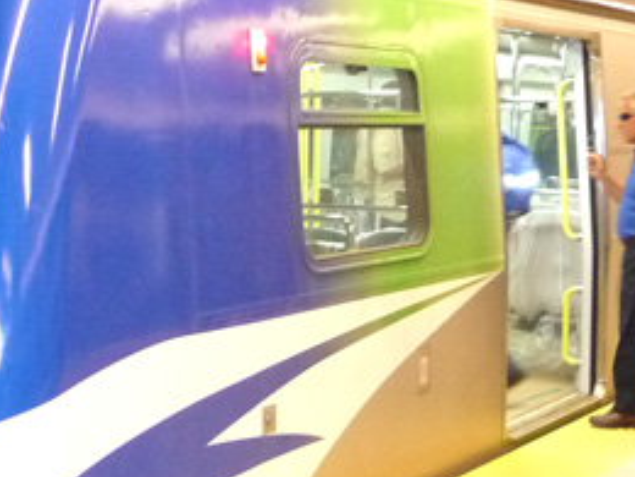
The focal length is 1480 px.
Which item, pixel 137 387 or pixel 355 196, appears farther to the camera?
pixel 355 196

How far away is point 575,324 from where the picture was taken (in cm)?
793

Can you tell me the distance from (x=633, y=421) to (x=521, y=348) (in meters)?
1.35

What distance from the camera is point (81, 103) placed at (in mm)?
3425

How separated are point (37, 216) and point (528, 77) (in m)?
5.48

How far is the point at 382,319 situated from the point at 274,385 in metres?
0.72

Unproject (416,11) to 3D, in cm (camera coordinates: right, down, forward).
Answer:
(33, -77, 516)

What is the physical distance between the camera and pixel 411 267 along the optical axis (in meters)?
5.04

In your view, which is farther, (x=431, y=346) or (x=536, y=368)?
(x=536, y=368)

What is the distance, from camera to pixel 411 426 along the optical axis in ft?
16.7

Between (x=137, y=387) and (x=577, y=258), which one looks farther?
(x=577, y=258)

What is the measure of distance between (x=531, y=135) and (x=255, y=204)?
15.5 feet

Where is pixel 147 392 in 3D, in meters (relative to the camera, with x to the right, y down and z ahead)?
(-0.42, 0.38, 3.63)

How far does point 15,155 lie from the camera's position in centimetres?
326

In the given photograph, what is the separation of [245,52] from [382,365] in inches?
48.8

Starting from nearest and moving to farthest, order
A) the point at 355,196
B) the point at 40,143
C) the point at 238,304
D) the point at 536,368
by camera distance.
1. the point at 40,143
2. the point at 238,304
3. the point at 355,196
4. the point at 536,368

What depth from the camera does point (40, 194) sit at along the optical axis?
330 cm

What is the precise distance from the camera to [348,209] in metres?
4.97

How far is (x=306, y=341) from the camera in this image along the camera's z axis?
4360 mm

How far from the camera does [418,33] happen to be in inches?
203

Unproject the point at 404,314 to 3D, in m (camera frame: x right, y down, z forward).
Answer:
(0.29, 0.25, 4.96)

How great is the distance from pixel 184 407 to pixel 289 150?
2.95ft

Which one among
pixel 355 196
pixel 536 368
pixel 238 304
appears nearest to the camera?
pixel 238 304
